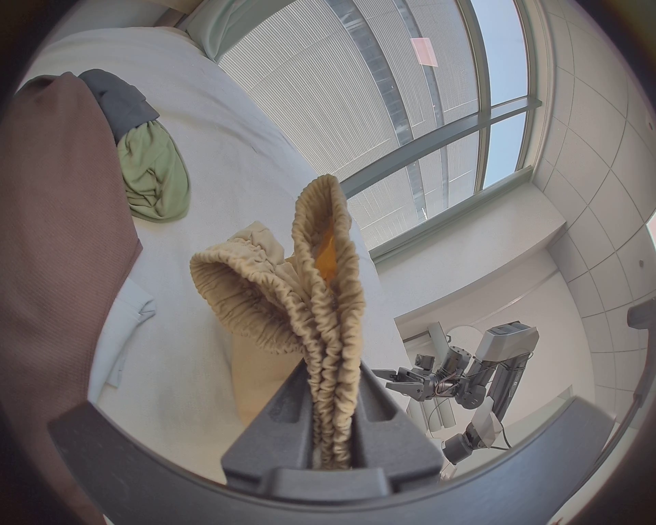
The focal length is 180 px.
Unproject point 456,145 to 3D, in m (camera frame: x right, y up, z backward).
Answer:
(1.174, 1.074, -1.209)

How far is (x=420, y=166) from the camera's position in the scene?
4.409 feet

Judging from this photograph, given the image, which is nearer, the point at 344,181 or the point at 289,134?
the point at 289,134

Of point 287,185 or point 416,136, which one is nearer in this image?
point 287,185

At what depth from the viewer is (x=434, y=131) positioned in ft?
3.761

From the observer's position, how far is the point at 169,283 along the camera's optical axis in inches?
5.67

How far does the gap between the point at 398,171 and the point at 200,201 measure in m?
1.550

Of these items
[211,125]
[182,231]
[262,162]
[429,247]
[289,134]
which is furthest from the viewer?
[429,247]

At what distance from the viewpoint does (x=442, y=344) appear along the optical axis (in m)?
1.872

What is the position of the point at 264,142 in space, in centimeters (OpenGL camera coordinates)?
(-22.7, 43.2, -53.5)

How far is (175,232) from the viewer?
0.169m

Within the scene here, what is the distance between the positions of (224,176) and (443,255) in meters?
2.186

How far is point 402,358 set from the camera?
2.855ft

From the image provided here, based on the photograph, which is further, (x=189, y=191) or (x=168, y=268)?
(x=189, y=191)

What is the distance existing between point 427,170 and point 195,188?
5.862ft

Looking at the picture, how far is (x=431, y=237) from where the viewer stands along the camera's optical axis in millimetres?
1945

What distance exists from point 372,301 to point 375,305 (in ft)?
0.102

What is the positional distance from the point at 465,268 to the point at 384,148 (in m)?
1.523

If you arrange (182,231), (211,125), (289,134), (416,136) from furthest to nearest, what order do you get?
(416,136), (289,134), (211,125), (182,231)

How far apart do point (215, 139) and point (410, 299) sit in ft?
6.965

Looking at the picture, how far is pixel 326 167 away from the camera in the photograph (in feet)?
4.308

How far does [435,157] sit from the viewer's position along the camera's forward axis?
1277 millimetres

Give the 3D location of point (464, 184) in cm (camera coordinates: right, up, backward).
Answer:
(155.3, 90.3, -160.5)
